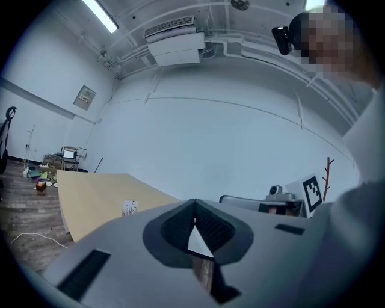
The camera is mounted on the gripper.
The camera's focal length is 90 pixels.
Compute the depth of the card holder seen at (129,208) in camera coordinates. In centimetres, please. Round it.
49 cm
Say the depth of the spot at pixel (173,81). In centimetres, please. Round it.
146 cm
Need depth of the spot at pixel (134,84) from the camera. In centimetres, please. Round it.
171 cm
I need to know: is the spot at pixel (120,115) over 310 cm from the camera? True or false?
false
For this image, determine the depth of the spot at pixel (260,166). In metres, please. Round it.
0.91 m
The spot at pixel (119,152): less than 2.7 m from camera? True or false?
true
